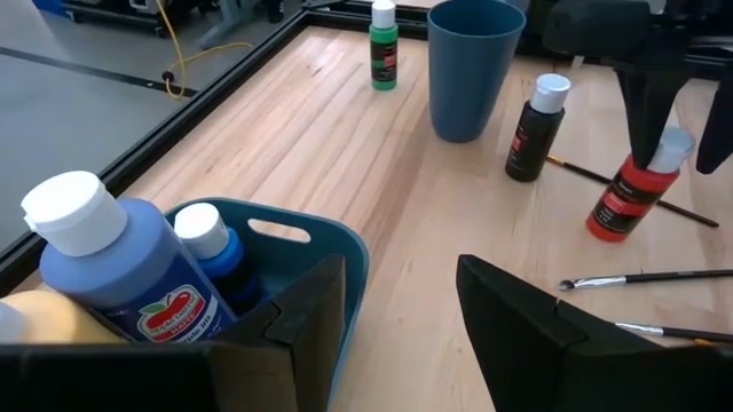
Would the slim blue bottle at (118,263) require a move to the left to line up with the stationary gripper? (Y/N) N
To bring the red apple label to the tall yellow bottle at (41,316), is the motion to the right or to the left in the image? left
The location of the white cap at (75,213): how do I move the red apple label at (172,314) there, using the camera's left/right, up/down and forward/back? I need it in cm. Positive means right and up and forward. [-1.3, 4.8, -4.2]
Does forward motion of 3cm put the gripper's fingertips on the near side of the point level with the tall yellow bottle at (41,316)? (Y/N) N
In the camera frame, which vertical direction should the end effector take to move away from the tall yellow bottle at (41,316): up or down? up
